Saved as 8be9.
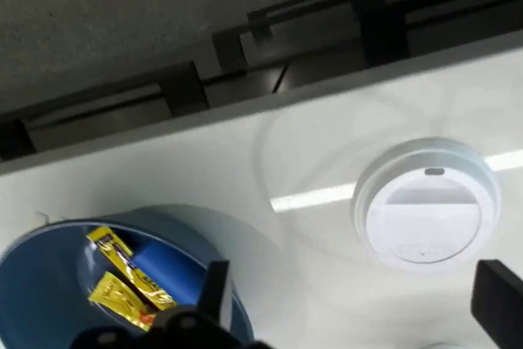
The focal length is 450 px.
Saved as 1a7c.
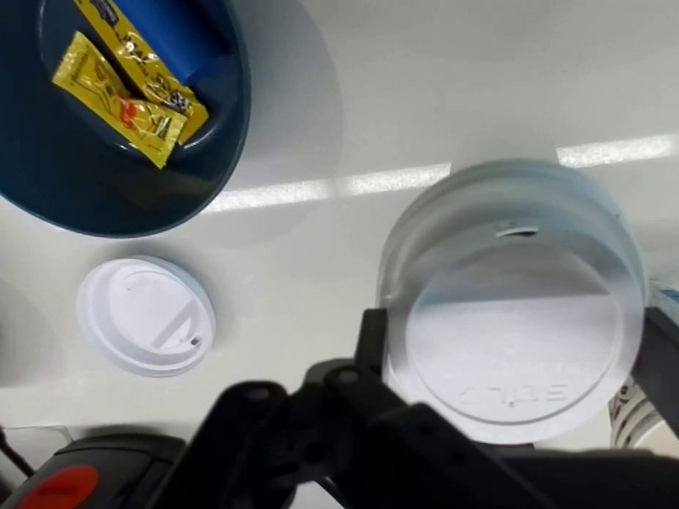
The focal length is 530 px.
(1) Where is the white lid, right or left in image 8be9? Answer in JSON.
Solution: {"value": "right"}
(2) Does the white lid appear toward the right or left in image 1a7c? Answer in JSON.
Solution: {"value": "left"}
